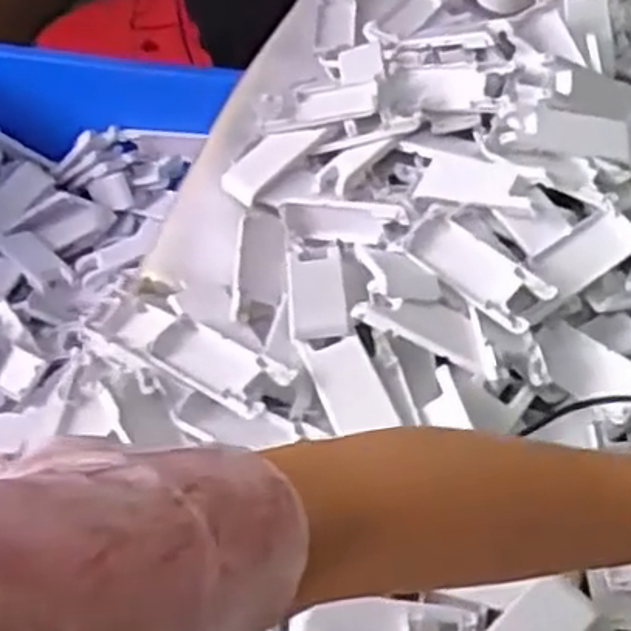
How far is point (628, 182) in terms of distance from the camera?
657mm

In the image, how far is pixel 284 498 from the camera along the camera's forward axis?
351 mm

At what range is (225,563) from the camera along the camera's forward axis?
0.325m

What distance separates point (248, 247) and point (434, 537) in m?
0.340

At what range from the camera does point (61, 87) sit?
950 millimetres

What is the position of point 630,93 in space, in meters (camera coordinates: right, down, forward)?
(0.247, -0.173, 0.707)

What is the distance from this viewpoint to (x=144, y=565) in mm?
302

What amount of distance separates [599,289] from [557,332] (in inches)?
1.82

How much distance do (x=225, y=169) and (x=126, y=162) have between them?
0.295 metres

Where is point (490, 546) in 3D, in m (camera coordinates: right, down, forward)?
(0.073, 0.095, 0.398)

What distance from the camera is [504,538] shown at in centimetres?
39.8

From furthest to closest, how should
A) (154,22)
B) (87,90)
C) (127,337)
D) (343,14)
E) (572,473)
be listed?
(154,22)
(87,90)
(343,14)
(127,337)
(572,473)

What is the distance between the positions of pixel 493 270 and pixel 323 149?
0.180 meters

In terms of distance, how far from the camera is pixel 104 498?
1.008ft

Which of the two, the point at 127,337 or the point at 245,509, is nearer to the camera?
the point at 245,509

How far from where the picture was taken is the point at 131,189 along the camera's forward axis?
985mm

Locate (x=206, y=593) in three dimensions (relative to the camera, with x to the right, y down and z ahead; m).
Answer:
(-0.033, 0.087, 0.312)

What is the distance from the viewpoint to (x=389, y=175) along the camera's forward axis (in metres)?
0.710

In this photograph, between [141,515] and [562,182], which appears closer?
[141,515]

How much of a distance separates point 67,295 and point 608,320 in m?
0.526

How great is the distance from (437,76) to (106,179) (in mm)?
413

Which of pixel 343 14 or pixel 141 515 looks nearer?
pixel 141 515

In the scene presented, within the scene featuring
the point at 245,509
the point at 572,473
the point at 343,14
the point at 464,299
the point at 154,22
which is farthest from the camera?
the point at 154,22
